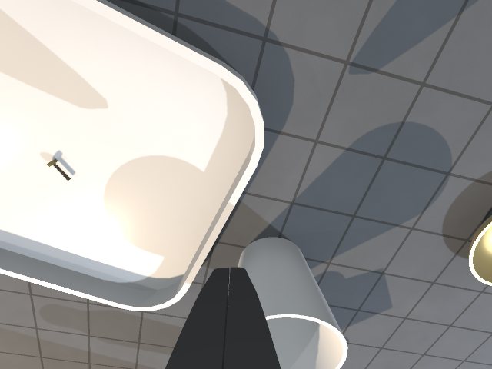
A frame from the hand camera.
Required end-effector translation to the tray seen at (117, 151)?
[a] right: 89 millimeters, up: 35 millimeters, forward: 86 millimeters
[b] left: 89 millimeters, up: 35 millimeters, forward: 86 millimeters
[c] right: 89 millimeters, down: 35 millimeters, forward: 86 millimeters
[d] left: 89 millimeters, down: 35 millimeters, forward: 86 millimeters
=> b
how should the end effector move to reach the cup seen at (297, 299), relative to itself
[a] right: 43 millimeters, down: 38 millimeters, forward: 9 millimeters
[b] left: 43 millimeters, down: 38 millimeters, forward: 9 millimeters
[c] left: 43 millimeters, up: 38 millimeters, forward: 9 millimeters
[d] right: 43 millimeters, up: 38 millimeters, forward: 9 millimeters
=> a
To center point (291, 354) on the gripper's axis, what sideways and vertical motion is required?
[a] right: 47 millimeters, down: 116 millimeters
[b] right: 47 millimeters, up: 116 millimeters
[c] left: 47 millimeters, down: 116 millimeters
[d] left: 47 millimeters, up: 116 millimeters
=> a
